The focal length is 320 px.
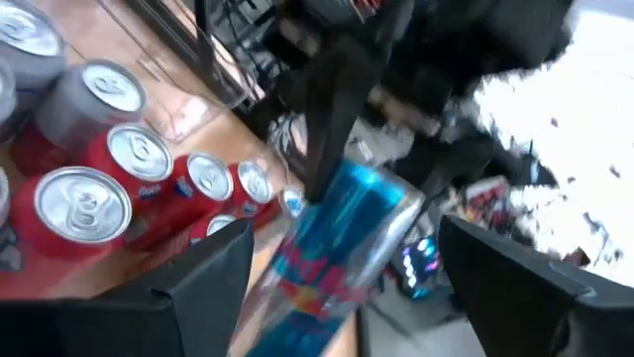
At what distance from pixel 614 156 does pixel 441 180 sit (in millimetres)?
4745

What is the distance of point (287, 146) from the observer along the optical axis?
0.74 m

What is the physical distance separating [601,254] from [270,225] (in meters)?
4.34

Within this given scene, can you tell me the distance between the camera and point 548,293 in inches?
2.45

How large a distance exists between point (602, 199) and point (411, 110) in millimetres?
4623

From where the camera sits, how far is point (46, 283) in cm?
21.1

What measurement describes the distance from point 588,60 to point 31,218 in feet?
16.45

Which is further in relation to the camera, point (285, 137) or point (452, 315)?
point (452, 315)

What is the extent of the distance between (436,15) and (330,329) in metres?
0.19

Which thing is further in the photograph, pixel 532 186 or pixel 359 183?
pixel 532 186

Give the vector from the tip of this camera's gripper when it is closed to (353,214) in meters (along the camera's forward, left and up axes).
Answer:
(0.050, -0.008, 0.001)

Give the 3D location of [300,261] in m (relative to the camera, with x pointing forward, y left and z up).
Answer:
(0.166, 0.008, -0.043)

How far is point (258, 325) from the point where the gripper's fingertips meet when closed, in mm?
95

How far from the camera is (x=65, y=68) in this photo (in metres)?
0.26

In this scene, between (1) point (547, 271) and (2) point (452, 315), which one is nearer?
(1) point (547, 271)

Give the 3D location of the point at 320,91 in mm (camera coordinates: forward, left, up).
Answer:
(184, -2, 49)

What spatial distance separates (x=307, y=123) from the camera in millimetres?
197

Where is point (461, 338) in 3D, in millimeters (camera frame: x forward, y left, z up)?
(3873, -1755, -1941)

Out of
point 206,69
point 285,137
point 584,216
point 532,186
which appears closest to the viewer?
point 206,69

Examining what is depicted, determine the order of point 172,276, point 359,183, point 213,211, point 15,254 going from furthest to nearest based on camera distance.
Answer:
point 213,211
point 15,254
point 359,183
point 172,276

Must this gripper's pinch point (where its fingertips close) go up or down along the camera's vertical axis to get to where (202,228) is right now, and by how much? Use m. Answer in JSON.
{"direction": "down", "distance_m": 0.026}

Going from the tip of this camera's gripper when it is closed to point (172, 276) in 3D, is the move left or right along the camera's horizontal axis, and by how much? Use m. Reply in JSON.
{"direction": "left", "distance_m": 0.040}

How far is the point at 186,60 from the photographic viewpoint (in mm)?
613

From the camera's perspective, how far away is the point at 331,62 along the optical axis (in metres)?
0.17

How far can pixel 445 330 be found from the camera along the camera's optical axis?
368.0cm

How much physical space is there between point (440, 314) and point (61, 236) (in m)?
4.17

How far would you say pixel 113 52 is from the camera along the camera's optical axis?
0.47m
